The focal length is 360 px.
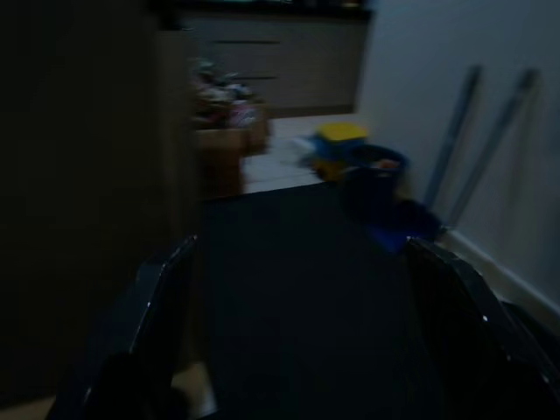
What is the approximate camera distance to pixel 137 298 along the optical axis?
76 millimetres

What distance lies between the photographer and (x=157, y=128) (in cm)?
55.0

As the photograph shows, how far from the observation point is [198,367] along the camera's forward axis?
93.1cm

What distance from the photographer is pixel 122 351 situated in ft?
0.212

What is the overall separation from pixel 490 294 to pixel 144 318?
7.2cm

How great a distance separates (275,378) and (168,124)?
72.0 cm

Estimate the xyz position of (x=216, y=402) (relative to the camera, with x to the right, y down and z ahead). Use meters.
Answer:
(-0.163, 0.485, 0.878)

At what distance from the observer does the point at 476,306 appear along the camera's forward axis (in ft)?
0.242

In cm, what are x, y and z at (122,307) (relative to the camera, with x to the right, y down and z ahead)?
(-3.3, 2.1, 7.4)

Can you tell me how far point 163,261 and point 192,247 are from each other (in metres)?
0.014

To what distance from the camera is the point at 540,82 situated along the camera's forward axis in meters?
1.042

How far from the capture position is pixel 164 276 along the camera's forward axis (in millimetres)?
83

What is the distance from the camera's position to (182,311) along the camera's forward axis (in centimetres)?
9.2

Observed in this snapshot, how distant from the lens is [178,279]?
90mm

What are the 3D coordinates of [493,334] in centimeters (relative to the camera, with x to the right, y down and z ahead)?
(4.1, 2.5, 6.8)

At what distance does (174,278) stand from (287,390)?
3.120ft
